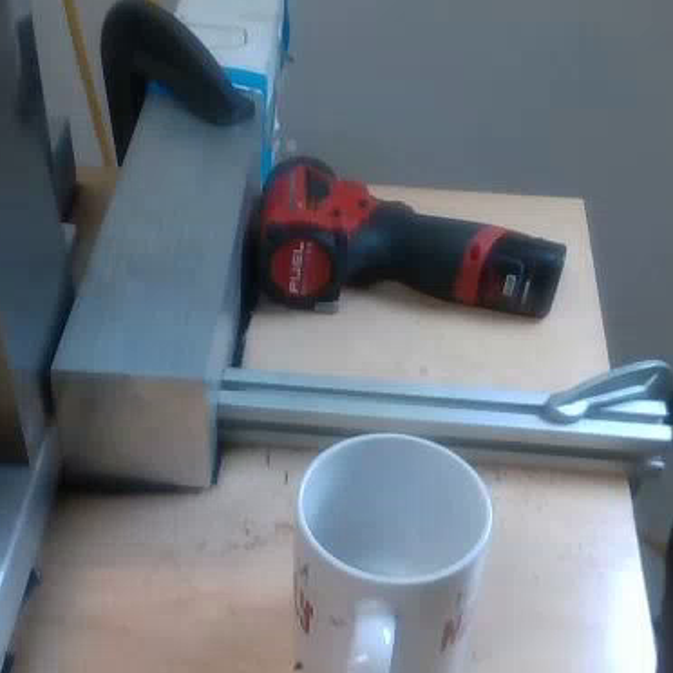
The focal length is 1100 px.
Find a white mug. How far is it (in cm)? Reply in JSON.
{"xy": [391, 541], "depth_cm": 51.5}
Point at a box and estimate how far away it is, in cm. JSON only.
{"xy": [234, 8], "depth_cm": 83.0}
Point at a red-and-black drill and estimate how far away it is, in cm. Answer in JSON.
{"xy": [406, 252], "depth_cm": 67.9}
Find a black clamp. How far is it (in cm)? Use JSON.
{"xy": [170, 62], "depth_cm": 72.2}
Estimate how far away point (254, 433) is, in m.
0.598
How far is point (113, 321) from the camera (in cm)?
55.7
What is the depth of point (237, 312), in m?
0.642
